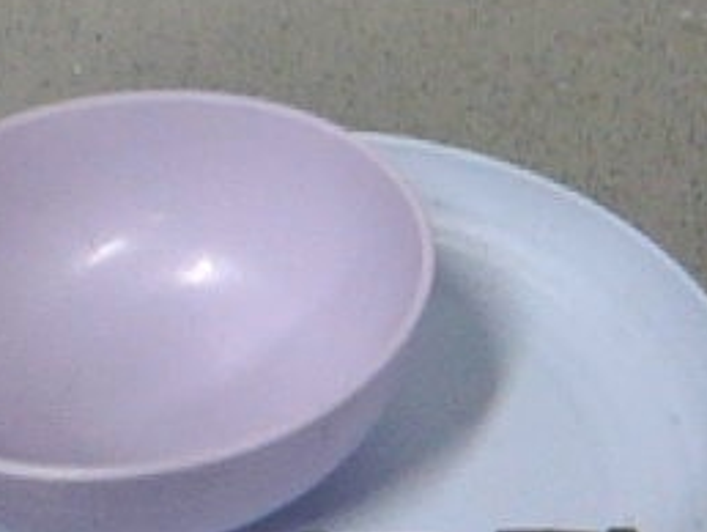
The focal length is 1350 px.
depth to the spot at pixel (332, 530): 32 cm
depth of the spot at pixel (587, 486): 33 cm
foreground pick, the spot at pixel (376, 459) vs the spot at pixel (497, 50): the spot at pixel (376, 459)
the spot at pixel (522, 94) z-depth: 48 cm
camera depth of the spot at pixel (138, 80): 48 cm
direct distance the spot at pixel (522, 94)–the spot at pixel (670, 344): 15 cm
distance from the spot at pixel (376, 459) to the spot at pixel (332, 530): 3 cm
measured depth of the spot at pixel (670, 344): 35 cm
